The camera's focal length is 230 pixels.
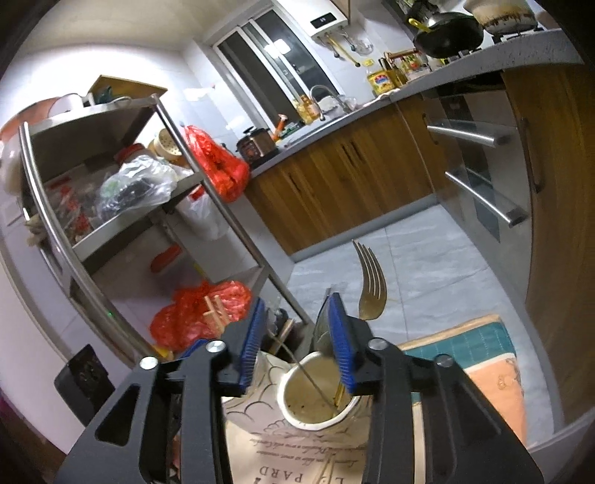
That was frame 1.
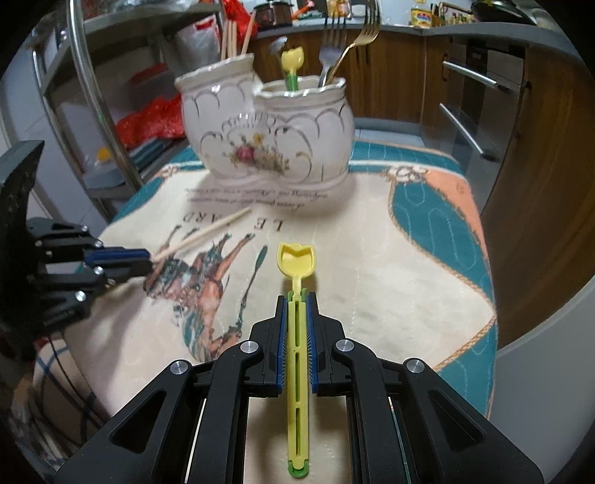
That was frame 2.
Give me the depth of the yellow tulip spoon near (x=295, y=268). Approximately 141 mm.
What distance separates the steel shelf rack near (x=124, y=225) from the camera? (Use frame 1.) Approximately 424 mm.
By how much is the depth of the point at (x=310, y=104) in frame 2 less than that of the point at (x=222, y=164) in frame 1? 1142 mm.
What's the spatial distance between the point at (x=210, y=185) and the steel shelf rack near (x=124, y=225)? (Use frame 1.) Approximately 378 mm.
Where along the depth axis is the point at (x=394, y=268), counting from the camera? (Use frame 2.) Approximately 149 mm.
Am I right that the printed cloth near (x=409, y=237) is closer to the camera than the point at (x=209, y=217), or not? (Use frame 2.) Yes.
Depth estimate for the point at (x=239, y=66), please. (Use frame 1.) Approximately 1642 mm.
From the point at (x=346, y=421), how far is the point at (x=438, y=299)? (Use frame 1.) Approximately 880 mm.
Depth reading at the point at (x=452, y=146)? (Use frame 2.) Approximately 729 mm.
